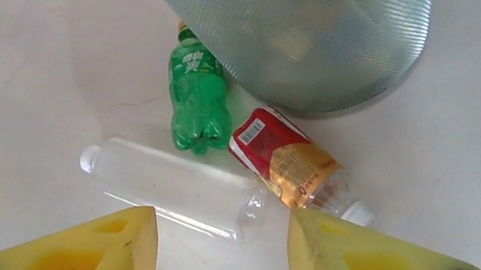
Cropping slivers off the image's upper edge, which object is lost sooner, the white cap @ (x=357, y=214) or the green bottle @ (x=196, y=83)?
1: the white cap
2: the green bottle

2

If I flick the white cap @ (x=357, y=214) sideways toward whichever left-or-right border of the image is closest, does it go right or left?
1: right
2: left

1

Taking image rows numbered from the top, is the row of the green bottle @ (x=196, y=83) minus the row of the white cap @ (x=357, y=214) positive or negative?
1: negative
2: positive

1

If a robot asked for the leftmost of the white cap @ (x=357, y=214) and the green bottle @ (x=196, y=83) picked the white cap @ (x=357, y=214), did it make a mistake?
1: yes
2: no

1

